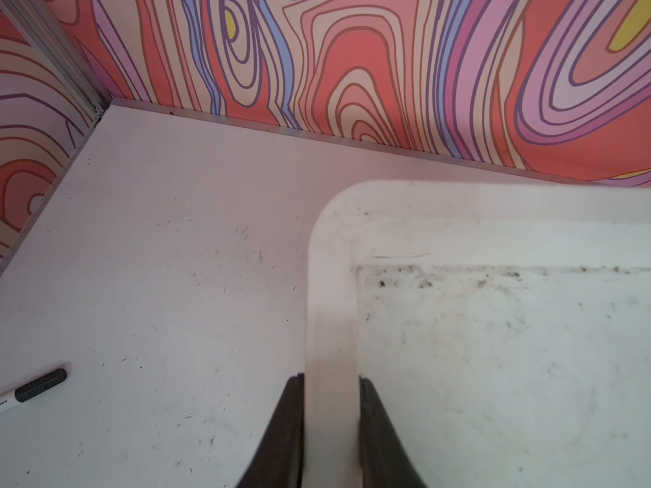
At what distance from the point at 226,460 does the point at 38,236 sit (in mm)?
362

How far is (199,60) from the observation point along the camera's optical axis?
41.0 centimetres

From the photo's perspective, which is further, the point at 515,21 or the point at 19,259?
the point at 19,259

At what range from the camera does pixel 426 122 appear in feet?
1.455

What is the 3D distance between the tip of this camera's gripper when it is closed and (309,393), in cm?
2.2

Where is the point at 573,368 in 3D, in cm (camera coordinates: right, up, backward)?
(9.8, -4.6, -10.7)

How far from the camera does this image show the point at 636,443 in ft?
0.326

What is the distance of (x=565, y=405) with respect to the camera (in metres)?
0.102

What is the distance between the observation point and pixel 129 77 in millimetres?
453

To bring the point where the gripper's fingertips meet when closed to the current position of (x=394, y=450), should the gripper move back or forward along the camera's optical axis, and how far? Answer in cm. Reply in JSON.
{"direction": "back", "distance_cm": 3.2}

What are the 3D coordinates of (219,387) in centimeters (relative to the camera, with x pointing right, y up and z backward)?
(-11.9, -15.0, -31.0)

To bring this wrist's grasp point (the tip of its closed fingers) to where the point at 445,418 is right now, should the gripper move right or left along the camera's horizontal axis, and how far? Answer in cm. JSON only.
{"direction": "right", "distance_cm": 4.2}

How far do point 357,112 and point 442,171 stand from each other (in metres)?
0.168

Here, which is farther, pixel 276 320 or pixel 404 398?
pixel 276 320

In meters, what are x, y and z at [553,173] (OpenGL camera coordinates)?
(0.408, 0.119, -0.482)

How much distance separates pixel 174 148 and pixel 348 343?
464mm

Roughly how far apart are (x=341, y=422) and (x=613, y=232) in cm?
12.0

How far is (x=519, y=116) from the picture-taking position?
41.3cm

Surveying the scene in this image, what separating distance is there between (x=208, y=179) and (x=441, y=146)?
0.394m

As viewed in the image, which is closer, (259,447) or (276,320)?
(259,447)

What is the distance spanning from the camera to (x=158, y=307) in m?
0.339

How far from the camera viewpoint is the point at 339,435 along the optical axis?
0.074 m

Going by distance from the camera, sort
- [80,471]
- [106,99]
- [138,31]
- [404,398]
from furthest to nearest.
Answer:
[106,99], [138,31], [80,471], [404,398]

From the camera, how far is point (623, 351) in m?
0.111

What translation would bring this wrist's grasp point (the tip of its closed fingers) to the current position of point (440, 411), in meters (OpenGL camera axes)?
(0.040, -0.007, -0.002)

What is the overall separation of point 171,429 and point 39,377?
0.150 meters

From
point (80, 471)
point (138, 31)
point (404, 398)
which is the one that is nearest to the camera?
point (404, 398)
